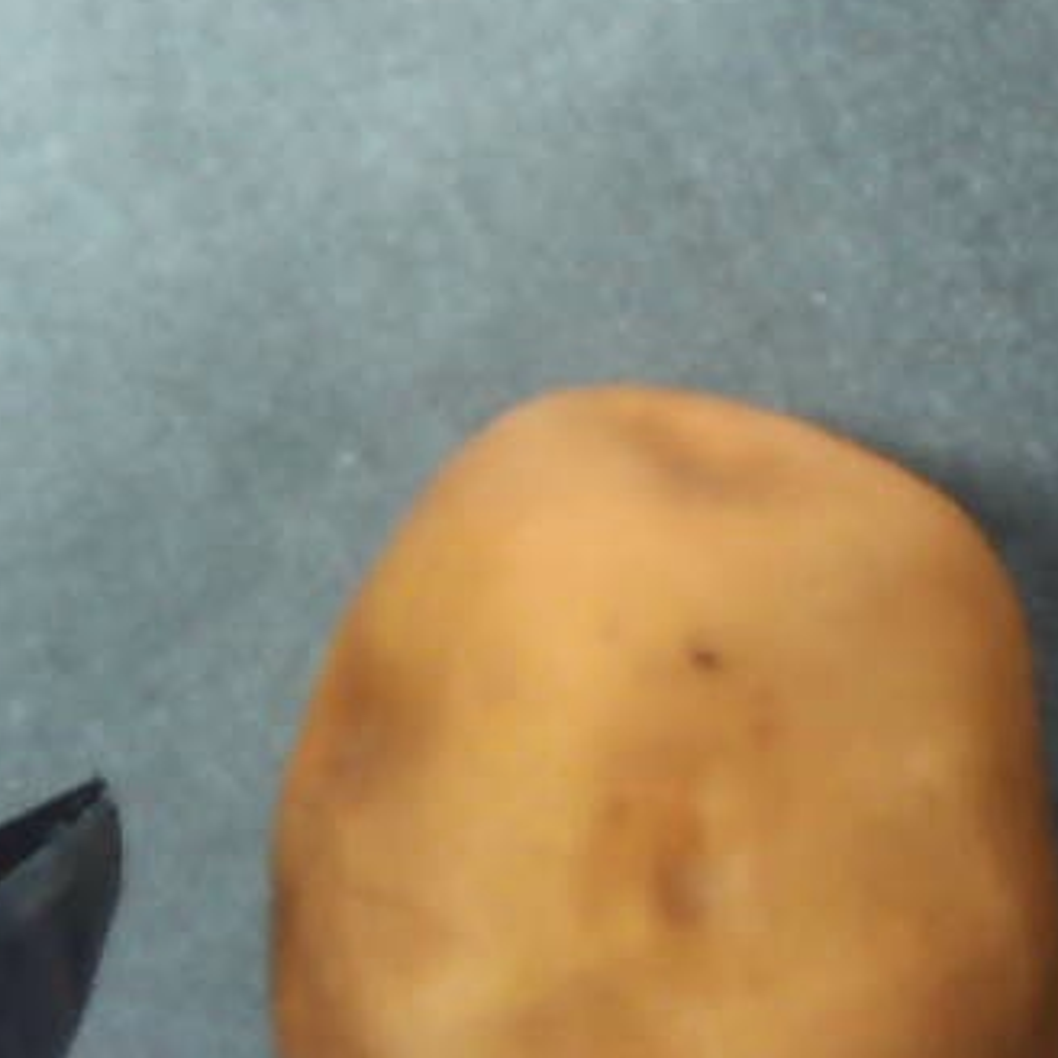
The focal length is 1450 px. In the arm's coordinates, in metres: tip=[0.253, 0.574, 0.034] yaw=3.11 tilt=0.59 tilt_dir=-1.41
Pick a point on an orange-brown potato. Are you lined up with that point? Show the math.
Orange-brown potato: at (666, 853)
Where the gripper would land: (643, 820)
Offset right in the picture ≈ 0.006 m
Offset up in the picture ≈ -0.003 m
Picture right, in the arm's axes = (cos(yaw), sin(yaw)) = (cos(3.11), sin(3.11)) = (-1.000, 0.032)
Picture up, in the arm's axes = (-sin(yaw), cos(yaw)) = (-0.032, -1.000)
Move = offset right × picture right + offset up × picture up = 0.006 × (-1.000, 0.032) + (-0.003) × (-0.032, -1.000) = (-0.006, 0.003) m
New position = tip + move = (0.253, 0.574) + (-0.006, 0.003) = (0.247, 0.577) m
Distance to move = √((-0.006)² + 0.003²) = 0.007 m
Lined up (within 0.02 m)? 0.007 < 0.02, so yes
